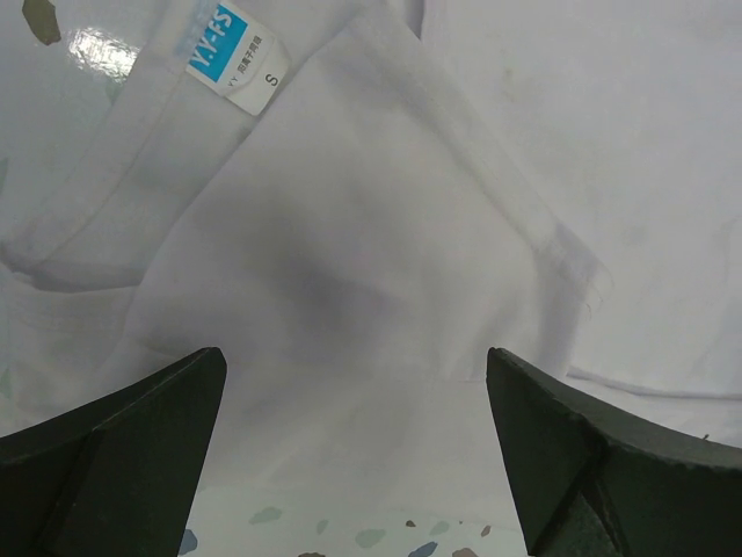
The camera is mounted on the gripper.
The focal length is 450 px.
Q: Sideways direction to move the gripper toward the small blue label?
A: Left.
Q: Compared with the size tag, is the gripper farther left?
A: No.
